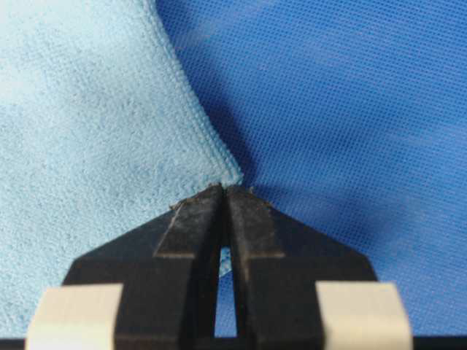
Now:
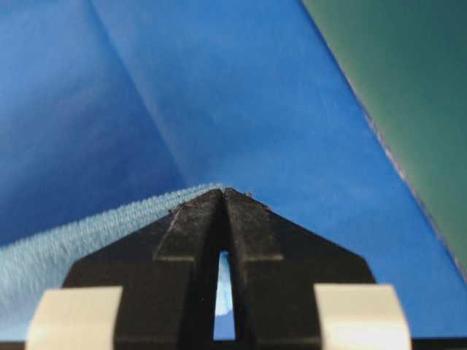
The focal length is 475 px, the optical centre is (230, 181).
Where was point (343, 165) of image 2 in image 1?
out of view
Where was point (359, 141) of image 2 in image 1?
out of view
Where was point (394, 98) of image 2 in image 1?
out of view
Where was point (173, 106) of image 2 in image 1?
out of view
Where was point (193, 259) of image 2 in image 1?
on the gripper
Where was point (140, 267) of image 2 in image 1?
on the gripper
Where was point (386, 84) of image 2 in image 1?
out of view
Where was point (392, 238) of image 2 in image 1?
out of view
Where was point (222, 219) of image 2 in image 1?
on the gripper
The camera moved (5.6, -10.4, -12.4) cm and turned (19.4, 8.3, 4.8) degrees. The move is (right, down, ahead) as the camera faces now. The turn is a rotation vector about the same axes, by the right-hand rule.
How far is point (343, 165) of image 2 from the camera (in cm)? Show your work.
In image 1: out of view, so can't triangulate
Depth by eye ≈ 34.3 cm
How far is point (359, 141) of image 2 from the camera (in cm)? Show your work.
In image 1: out of view, so can't triangulate
Depth by eye ≈ 35.0 cm
